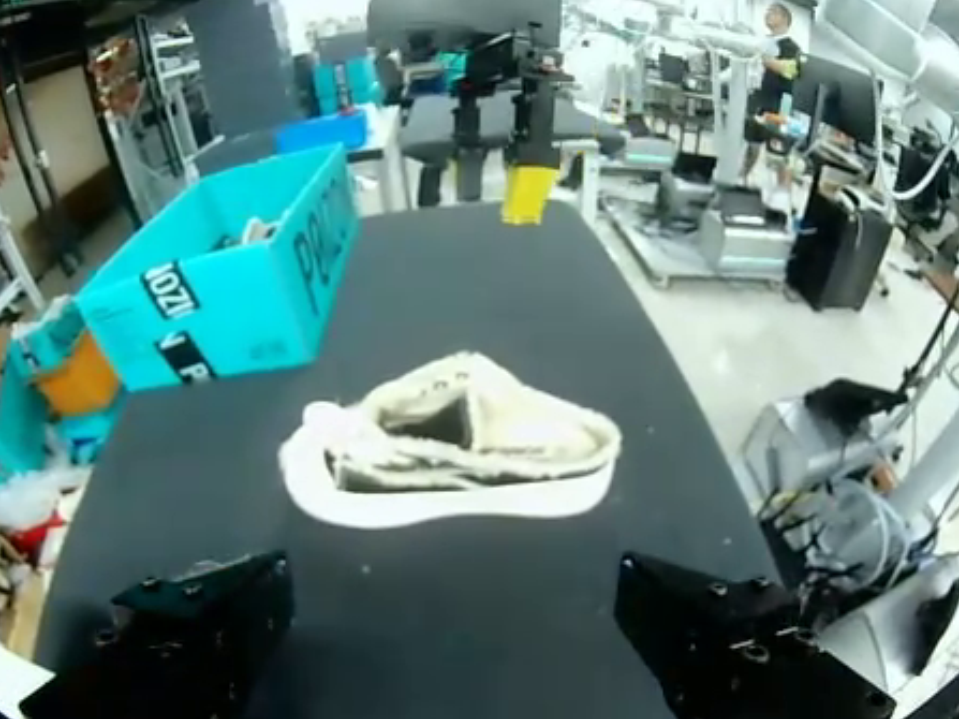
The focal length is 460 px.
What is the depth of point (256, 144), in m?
1.25
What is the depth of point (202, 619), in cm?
6.4
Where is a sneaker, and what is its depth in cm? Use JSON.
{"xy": [522, 466], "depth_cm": 29.1}
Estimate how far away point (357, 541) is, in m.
0.34
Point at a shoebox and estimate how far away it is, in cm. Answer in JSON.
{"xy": [198, 299], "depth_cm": 41.5}
